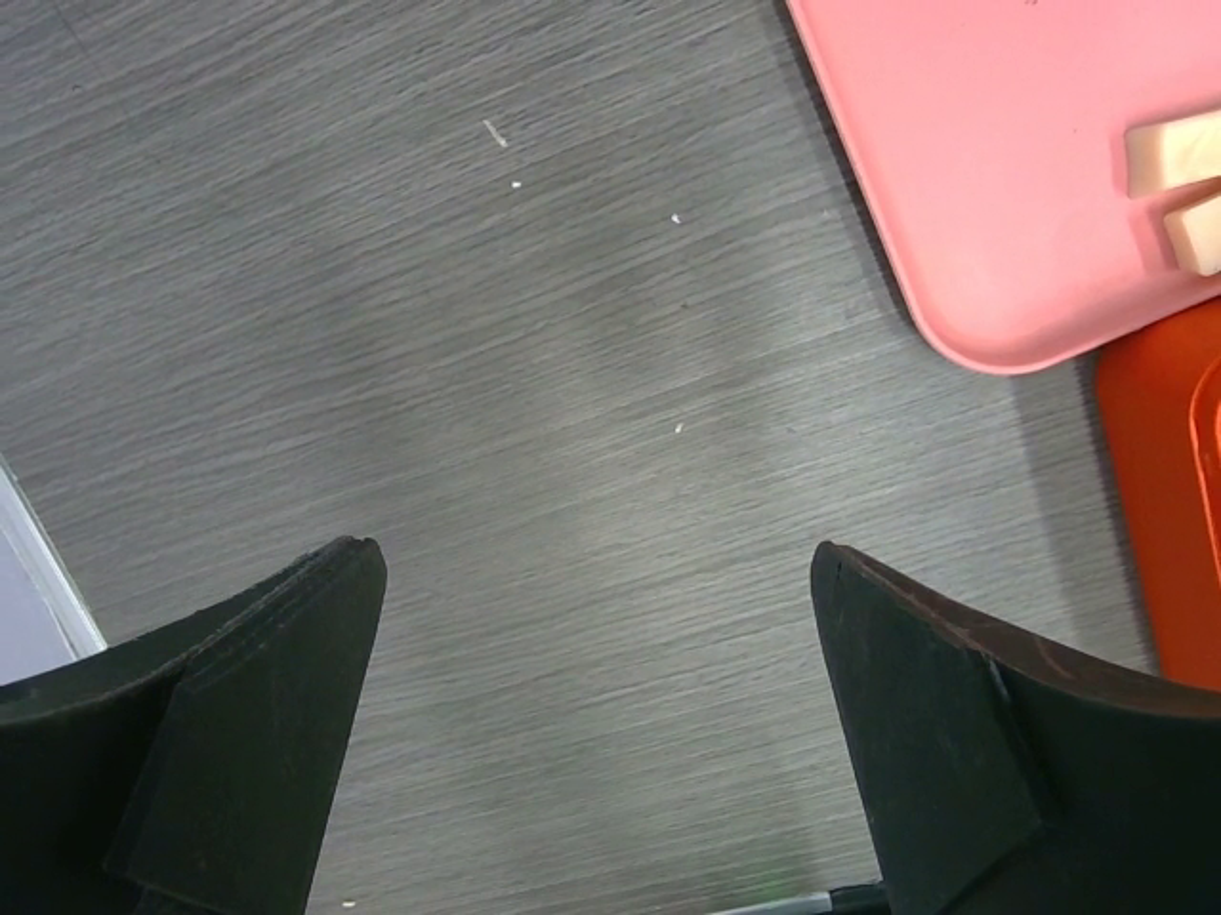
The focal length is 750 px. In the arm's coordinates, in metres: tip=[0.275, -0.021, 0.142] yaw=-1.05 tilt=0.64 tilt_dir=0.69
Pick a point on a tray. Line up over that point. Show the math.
Tray: pixel (985, 113)
Where the gripper would land: (642, 427)
Error right in the image ~ 0.107 m
Error up in the image ~ 0.104 m
Image right, in the arm's axes = (cos(yaw), sin(yaw)) = (cos(-1.05), sin(-1.05)) = (0.498, -0.867)
Image up, in the arm's axes = (-sin(yaw), cos(yaw)) = (0.867, 0.498)
Move = error right * image right + error up * image up = 0.107 * (0.498, -0.867) + 0.104 * (0.867, 0.498) = (0.143, -0.041) m
Goal = tip + move = (0.275, -0.021) + (0.143, -0.041) = (0.418, -0.062) m
Distance to move = sqrt(0.143**2 + (-0.041)**2) = 0.149 m
Lined up already (within 0.02 m)? 0.149 >= 0.02, so no
